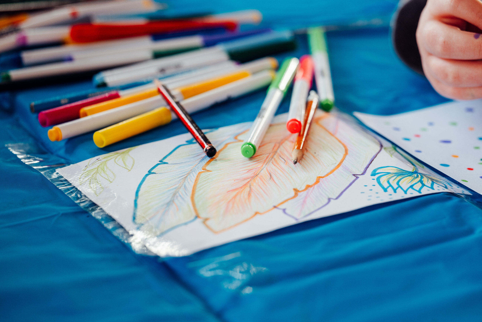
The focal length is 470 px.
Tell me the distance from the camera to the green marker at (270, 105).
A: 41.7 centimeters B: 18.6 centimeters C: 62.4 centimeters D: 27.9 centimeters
D
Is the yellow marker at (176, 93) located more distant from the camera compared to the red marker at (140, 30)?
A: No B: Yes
A
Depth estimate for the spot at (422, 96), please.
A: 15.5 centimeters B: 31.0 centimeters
B
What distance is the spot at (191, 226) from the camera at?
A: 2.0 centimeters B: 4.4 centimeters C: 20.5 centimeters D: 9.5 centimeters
C
